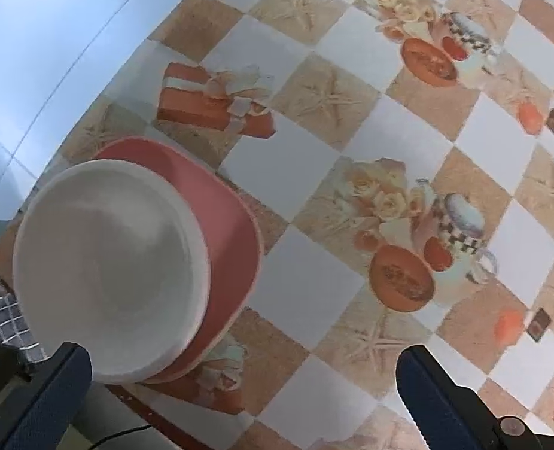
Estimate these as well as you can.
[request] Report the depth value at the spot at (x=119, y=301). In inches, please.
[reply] 9.1
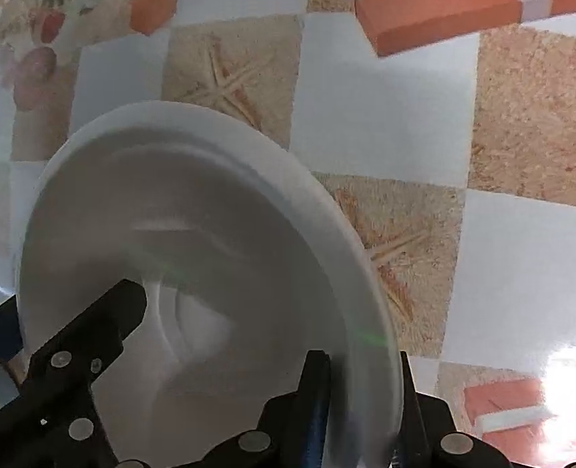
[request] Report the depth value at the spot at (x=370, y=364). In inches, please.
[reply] 3.2
